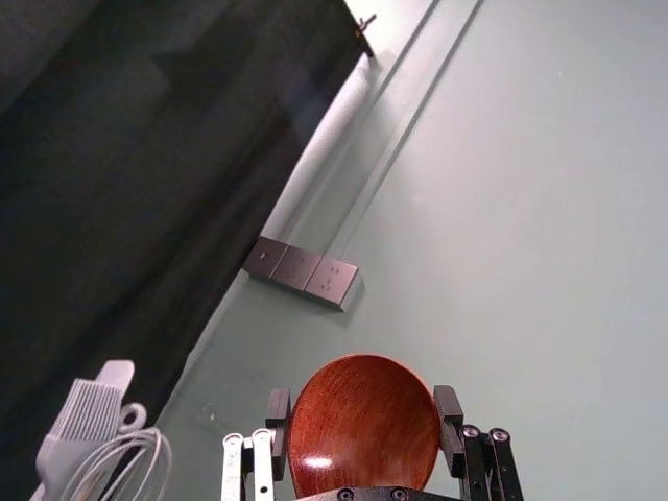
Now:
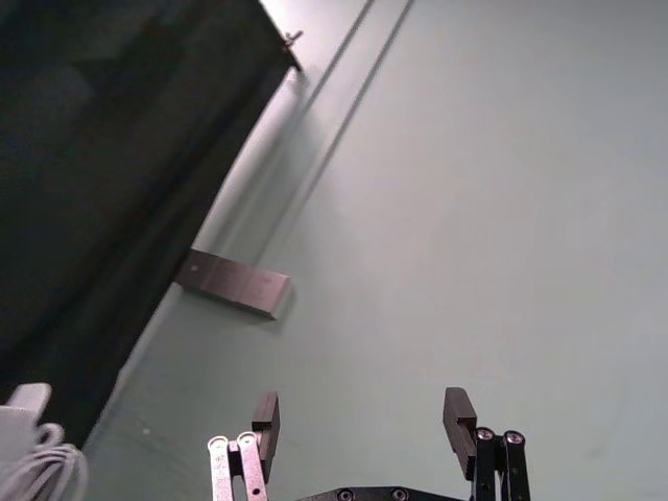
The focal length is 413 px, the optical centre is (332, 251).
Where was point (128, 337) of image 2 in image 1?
[198, 322]
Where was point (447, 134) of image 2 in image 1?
[533, 119]
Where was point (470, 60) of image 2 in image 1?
[561, 38]
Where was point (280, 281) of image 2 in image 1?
[349, 271]
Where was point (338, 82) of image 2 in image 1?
[412, 68]
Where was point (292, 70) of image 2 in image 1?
[364, 56]
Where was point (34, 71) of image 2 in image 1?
[120, 57]
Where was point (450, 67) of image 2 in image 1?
[537, 47]
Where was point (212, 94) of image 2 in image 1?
[284, 80]
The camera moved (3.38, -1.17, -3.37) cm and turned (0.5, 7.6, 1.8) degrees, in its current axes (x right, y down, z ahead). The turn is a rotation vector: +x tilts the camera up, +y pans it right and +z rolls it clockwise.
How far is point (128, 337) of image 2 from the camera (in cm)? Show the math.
Match in image 1: (198, 322)
Lens distortion: small
Corrected for the turn = (198, 322) rotated by (-0.5, -7.6, -1.8) degrees = (137, 335)
Shift in x = 137 - 128 = 9 px, too small to triangulate
Estimated depth ~ 83.1 cm
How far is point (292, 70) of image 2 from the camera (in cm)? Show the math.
Match in image 1: (364, 56)
Lens distortion: small
Corrected for the turn = (364, 56) rotated by (-0.5, -7.6, -1.8) degrees = (303, 60)
Shift in x = 303 - 292 = 11 px
Pixels from centre = 303 - 332 = -29 px
Depth = (focal length * move right - pixels from centre * move ahead) / shift = (413 * 3.38 - (-29) * (-3.37)) / 11 = (1395.94 - 97.73) / 11 = 1298.21 / 11 = 118.0 cm
